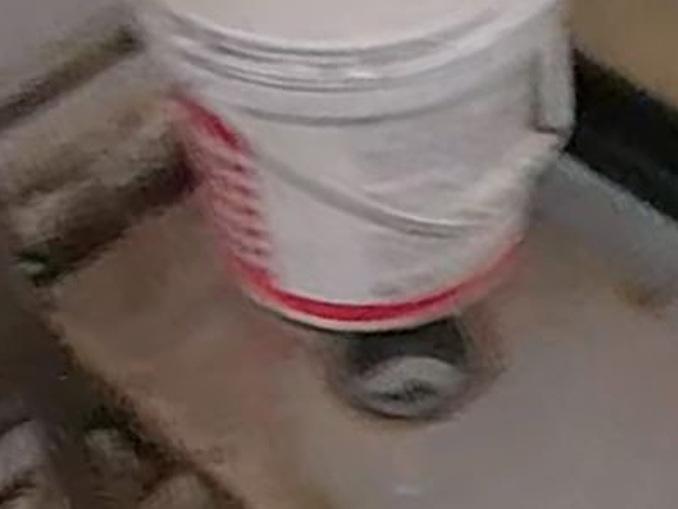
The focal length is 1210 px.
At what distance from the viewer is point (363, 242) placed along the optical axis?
0.888 m

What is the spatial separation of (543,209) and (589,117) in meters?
0.083

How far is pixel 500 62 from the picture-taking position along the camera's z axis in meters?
0.763

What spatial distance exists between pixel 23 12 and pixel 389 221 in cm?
44.3

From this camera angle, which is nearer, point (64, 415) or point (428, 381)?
point (428, 381)

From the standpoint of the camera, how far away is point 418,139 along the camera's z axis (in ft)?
2.597

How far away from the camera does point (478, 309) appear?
980mm

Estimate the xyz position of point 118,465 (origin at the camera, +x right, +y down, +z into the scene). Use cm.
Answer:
(-25.4, 24.4, 146.8)

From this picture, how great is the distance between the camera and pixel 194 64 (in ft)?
2.525

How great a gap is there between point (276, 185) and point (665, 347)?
348mm

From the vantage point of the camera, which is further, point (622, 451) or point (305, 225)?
point (622, 451)

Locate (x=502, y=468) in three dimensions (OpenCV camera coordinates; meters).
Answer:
(0.135, 0.176, 1.003)

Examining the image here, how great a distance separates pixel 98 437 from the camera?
1460mm

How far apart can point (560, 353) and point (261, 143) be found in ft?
1.059

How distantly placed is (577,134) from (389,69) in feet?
0.846

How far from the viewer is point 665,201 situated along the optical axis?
0.957 m

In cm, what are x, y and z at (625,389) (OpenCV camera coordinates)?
(23.3, 11.0, 97.6)

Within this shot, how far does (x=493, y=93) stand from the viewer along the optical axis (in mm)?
791

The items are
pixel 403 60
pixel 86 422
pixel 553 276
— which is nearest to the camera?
pixel 403 60

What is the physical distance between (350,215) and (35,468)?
76.1 centimetres

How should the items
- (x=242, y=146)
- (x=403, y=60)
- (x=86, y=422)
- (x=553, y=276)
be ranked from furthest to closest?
1. (x=86, y=422)
2. (x=553, y=276)
3. (x=242, y=146)
4. (x=403, y=60)

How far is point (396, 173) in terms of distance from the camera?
821 mm

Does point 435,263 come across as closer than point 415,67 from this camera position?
No
